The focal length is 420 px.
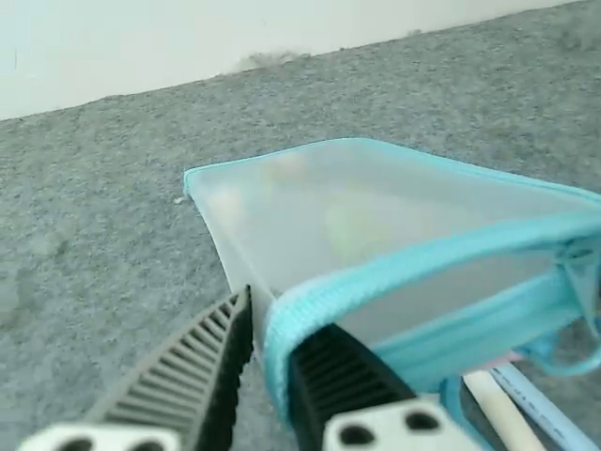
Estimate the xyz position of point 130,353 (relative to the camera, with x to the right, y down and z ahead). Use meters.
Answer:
(-0.087, 0.065, 0.218)

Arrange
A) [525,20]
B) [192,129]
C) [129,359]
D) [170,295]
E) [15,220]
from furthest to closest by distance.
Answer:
[525,20] > [192,129] > [15,220] > [170,295] > [129,359]

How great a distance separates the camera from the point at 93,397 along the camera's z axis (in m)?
0.20

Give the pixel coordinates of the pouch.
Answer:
(376, 216)

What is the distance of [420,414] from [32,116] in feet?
1.51

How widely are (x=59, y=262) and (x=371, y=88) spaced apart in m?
0.28

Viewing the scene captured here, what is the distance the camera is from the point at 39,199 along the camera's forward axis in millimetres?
320

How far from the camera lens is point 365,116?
34.1 centimetres

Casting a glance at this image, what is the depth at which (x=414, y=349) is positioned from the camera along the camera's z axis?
0.406 feet

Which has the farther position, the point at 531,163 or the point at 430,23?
the point at 430,23

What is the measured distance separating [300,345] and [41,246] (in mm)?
250

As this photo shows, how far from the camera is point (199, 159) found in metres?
0.33

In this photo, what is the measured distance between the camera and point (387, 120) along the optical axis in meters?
0.33

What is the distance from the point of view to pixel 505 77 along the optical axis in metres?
0.35

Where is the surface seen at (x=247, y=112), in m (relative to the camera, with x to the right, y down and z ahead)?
(-0.045, -0.099, 0.368)

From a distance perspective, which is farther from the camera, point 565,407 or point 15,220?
point 15,220

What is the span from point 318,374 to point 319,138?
0.26 metres

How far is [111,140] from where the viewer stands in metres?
0.36
